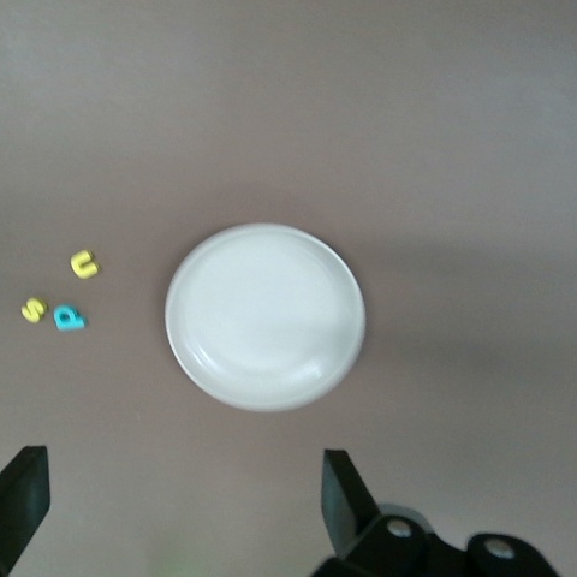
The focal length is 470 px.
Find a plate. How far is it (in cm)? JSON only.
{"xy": [263, 311], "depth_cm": 48.4}
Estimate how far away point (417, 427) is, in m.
0.514
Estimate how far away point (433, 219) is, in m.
0.447
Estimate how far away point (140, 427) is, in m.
0.547
